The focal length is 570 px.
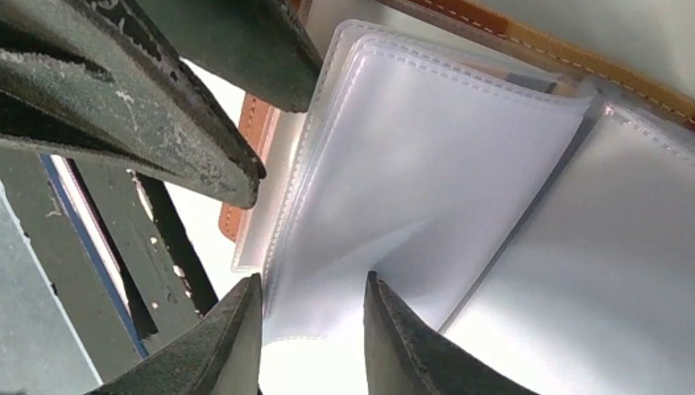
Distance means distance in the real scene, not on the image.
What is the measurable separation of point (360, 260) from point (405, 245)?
0.012m

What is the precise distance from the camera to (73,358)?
33.8cm

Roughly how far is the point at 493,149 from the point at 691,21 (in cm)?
4.7

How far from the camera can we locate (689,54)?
0.399ft

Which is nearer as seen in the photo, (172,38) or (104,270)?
(172,38)

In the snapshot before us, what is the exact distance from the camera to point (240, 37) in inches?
4.92

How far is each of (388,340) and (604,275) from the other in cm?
5.8

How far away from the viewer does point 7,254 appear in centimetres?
33.7

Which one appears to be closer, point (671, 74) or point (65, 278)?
point (671, 74)

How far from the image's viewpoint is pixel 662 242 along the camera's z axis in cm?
12.1

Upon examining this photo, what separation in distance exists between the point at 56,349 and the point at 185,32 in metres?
0.298

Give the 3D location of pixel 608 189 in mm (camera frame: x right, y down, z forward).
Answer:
(55, -2, 124)

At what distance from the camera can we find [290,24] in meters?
0.120

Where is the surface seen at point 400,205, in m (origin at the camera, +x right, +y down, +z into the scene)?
(0.012, 0.002, 0.128)

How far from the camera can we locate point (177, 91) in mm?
100

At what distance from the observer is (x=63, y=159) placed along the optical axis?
0.268m

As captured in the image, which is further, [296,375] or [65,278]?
[65,278]
